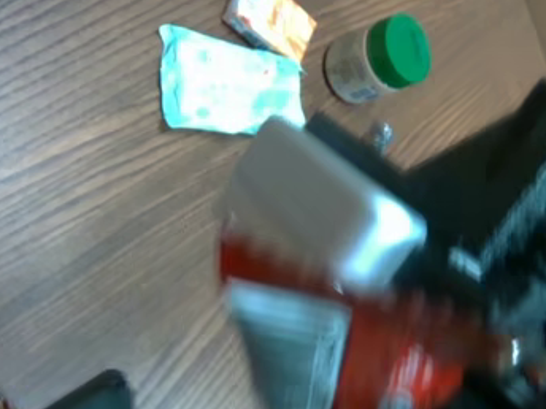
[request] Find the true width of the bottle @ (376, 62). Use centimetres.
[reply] Maybe 6.2 cm.
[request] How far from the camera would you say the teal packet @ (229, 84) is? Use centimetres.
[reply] Maybe 41.2 cm.
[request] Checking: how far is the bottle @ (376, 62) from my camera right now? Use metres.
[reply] I'd say 0.469 m.
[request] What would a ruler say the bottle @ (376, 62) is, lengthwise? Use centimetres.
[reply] It's about 10.1 cm long.
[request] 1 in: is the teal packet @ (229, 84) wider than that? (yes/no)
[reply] Yes.
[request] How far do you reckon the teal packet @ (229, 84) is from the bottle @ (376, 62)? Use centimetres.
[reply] I get 14.0 cm.
